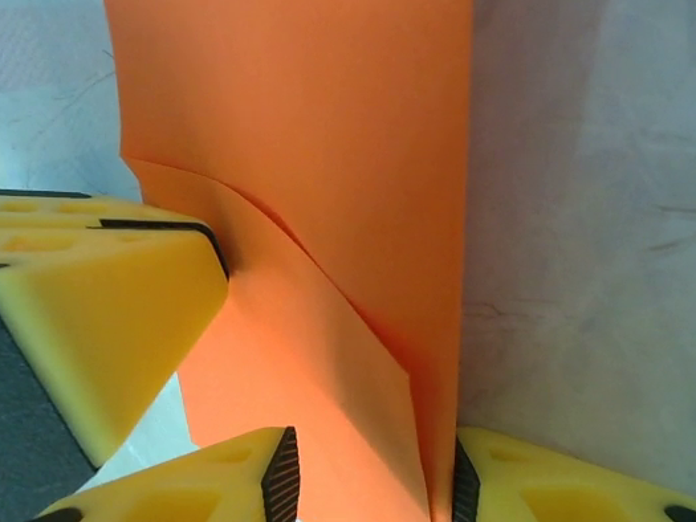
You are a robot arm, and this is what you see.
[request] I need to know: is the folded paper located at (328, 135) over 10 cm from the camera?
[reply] no
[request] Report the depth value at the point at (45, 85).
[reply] 13.3 cm
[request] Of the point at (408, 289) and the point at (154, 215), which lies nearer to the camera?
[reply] the point at (408, 289)
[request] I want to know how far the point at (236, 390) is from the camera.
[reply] 13.4 cm
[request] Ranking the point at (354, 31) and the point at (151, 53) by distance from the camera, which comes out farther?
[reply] the point at (151, 53)
